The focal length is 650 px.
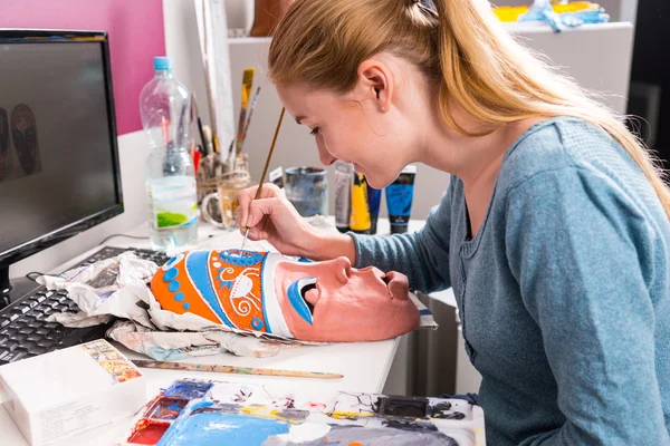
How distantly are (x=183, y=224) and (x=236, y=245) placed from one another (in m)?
0.11

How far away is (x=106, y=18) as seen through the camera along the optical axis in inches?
52.6

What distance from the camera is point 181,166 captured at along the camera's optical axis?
136 cm

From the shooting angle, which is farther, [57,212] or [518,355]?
[57,212]

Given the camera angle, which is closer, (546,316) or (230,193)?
(546,316)

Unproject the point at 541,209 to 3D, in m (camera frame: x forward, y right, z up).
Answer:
(0.61, 0.19, 0.01)

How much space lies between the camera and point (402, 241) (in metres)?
1.13

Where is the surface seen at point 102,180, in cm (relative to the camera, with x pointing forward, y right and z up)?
(119, -42, 8)

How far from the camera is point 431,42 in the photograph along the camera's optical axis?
777mm

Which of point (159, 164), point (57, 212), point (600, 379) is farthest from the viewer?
point (159, 164)

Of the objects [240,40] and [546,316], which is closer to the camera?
[546,316]

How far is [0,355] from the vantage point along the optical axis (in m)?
0.79

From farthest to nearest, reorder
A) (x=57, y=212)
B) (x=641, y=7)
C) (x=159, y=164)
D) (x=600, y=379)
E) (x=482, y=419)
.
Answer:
(x=641, y=7), (x=159, y=164), (x=57, y=212), (x=482, y=419), (x=600, y=379)

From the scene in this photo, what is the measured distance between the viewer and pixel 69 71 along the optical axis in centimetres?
107

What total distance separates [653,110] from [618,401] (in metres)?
1.37

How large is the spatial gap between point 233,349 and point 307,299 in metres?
0.12

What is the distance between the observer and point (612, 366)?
0.58 metres

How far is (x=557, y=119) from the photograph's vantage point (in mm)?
699

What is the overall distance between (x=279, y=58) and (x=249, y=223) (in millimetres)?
327

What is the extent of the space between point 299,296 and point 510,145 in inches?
13.7

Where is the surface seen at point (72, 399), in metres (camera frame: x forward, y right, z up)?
(0.67, -0.27, -0.18)

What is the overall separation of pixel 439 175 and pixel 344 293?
2.78 ft

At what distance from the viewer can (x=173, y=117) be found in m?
1.50
